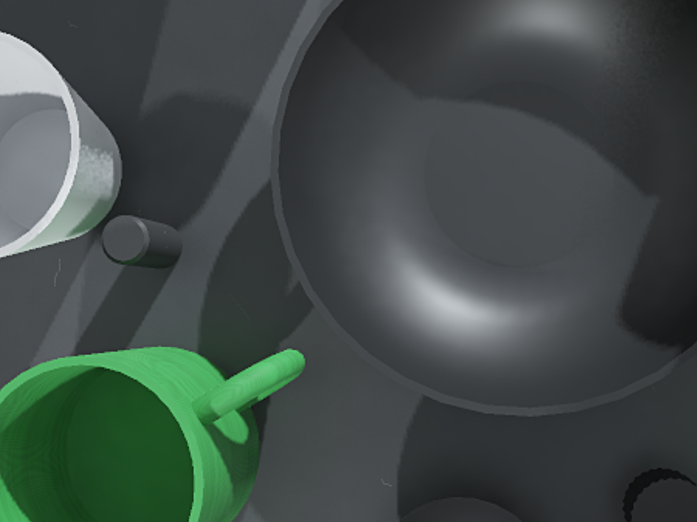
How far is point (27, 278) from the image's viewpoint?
1.494 ft

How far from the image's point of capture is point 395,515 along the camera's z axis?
430 mm

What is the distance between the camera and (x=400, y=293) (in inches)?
16.47

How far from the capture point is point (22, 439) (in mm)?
402

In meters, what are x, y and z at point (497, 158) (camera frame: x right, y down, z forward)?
(0.059, -0.040, 0.427)

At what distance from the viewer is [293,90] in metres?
0.40

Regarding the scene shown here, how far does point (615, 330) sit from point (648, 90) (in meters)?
0.09

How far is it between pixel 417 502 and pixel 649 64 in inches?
7.57

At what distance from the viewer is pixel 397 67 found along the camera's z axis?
424 millimetres

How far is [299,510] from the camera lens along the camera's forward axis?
0.44 meters

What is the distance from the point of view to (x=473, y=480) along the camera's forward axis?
1.401 feet

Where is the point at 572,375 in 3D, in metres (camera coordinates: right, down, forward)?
(0.081, 0.042, 0.394)

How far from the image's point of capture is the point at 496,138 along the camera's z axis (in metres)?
0.43

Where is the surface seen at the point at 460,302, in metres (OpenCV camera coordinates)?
(0.044, 0.016, 0.422)
